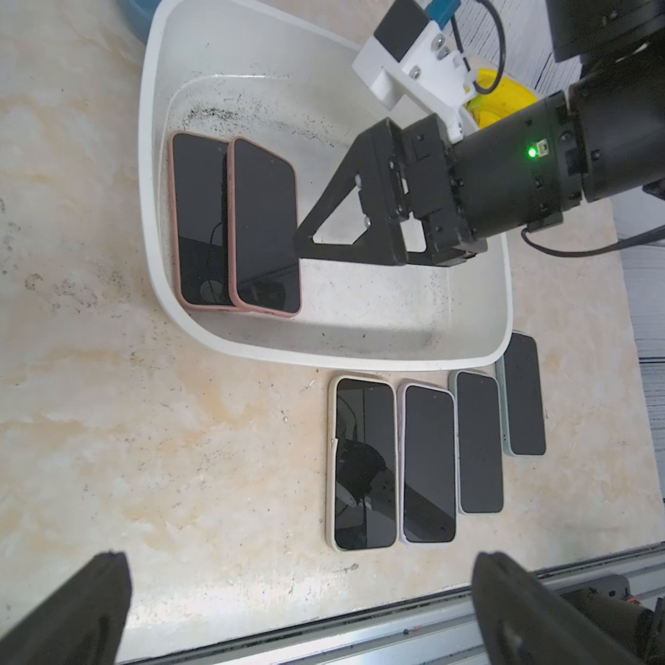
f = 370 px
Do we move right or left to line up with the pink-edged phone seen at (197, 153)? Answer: Looks like left.
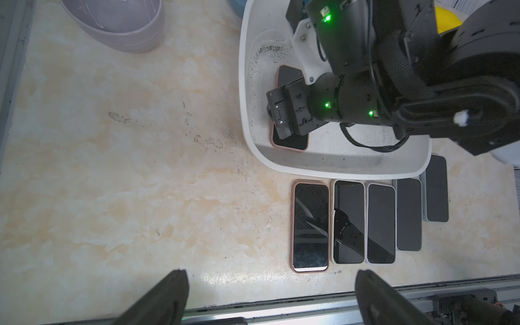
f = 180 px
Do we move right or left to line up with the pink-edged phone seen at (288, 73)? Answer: Looks like right.
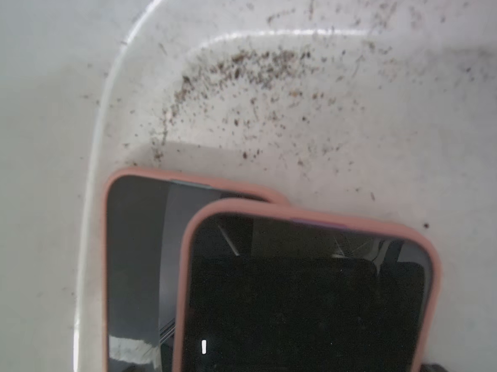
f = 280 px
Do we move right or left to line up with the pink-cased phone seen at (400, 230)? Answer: Looks like right.
